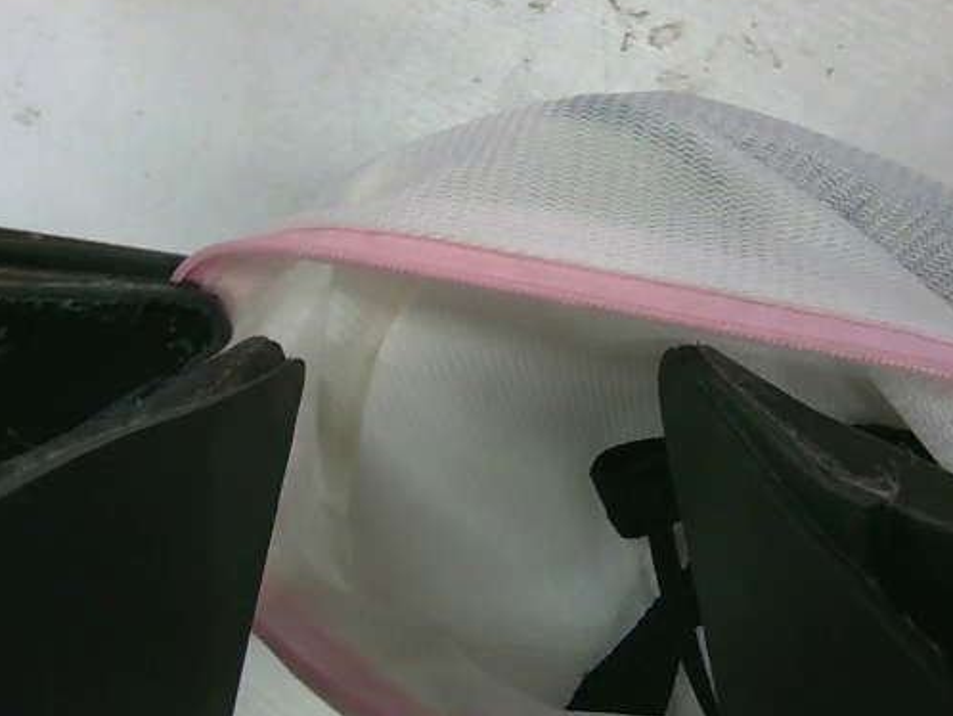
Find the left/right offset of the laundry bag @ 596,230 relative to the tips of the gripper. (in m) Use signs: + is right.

+0.018

